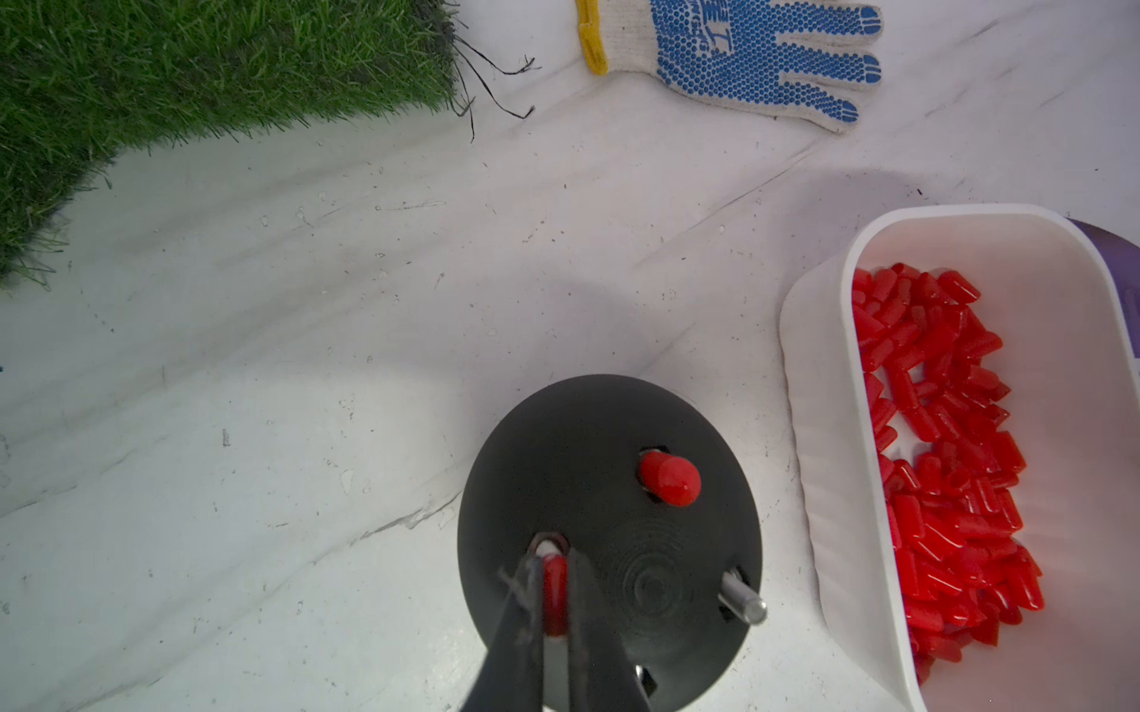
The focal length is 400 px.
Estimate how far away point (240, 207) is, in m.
0.22
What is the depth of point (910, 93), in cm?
29.2
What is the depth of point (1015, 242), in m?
0.23
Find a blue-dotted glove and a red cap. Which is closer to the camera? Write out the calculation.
Blue-dotted glove: pixel (754, 55), depth ≈ 27.4 cm
Red cap: pixel (671, 478), depth ≈ 10.7 cm
Comparison: 10.7 < 27.4
Closer to the camera: red cap
